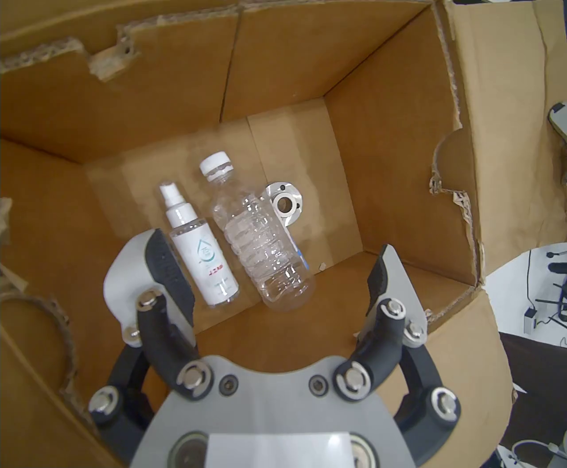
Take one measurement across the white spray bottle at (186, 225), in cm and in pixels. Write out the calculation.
Actual size ≈ 13.4 cm
Edges: (164, 183), (226, 302)
Size in pixels = sqrt((226 - 164)^2 + (302 - 183)^2) = 134 px
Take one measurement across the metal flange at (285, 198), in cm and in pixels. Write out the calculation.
Actual size ≈ 5.0 cm
Edges: (275, 182), (298, 218)
Size in pixels = sqrt((298 - 275)^2 + (218 - 182)^2) = 43 px
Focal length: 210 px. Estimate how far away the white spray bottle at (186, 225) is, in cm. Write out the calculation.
Distance = focal length * actual size / size in pixels = 210 * 13.4 / 134 = 21.0 cm
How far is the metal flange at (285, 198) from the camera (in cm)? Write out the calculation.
Distance = focal length * actual size / size in pixels = 210 * 5.0 / 43 = 24.4 cm
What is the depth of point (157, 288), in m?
0.081
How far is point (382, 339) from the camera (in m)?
0.072
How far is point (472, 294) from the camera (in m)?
0.178
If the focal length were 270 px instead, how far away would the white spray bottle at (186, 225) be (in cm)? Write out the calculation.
Distance = focal length * actual size / size in pixels = 270 * 13.4 / 134 = 27.0 cm
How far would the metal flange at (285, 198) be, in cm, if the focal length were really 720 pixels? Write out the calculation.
Distance = focal length * actual size / size in pixels = 720 * 5.0 / 43 = 83.7 cm
